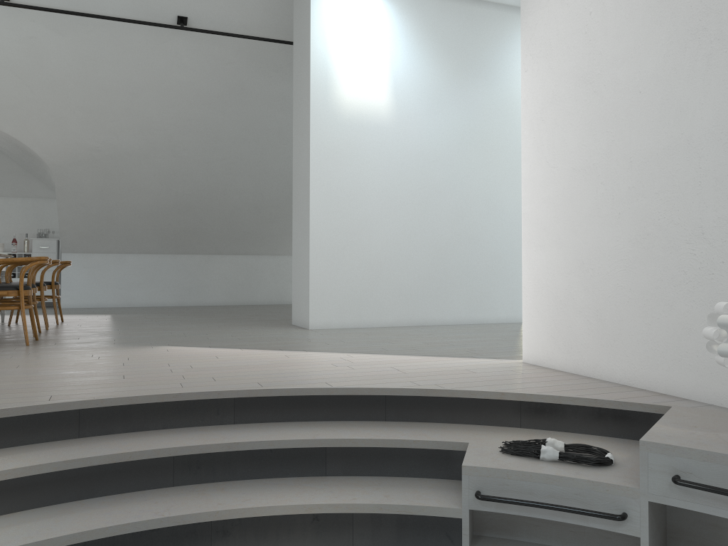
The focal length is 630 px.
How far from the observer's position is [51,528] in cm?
233

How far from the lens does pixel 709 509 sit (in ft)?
6.97

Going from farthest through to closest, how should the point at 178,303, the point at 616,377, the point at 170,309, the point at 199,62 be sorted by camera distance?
the point at 178,303 → the point at 170,309 → the point at 199,62 → the point at 616,377

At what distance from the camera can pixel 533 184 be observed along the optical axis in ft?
13.6

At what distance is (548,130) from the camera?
4001mm

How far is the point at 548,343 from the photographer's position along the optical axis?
3979 millimetres

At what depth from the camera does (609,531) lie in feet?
8.16

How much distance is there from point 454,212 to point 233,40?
3556 millimetres

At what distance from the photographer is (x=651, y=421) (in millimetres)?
2880

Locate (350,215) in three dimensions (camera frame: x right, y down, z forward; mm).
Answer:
(-142, -422, 6805)

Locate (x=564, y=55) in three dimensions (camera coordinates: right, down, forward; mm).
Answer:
(1229, -1217, 3869)

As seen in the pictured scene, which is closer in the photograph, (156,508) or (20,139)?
(156,508)

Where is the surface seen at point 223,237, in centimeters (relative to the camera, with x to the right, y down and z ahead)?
(-244, -30, 1095)

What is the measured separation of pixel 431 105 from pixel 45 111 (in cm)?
501

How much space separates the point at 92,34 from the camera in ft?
24.6

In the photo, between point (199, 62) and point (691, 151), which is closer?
point (691, 151)

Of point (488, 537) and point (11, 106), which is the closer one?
point (488, 537)

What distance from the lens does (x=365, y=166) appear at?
689cm

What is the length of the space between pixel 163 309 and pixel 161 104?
332 cm

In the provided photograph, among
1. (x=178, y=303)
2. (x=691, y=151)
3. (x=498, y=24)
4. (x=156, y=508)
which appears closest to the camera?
(x=156, y=508)

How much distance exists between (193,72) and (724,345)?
292 inches

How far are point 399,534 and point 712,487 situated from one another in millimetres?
1182

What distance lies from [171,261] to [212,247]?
737 millimetres
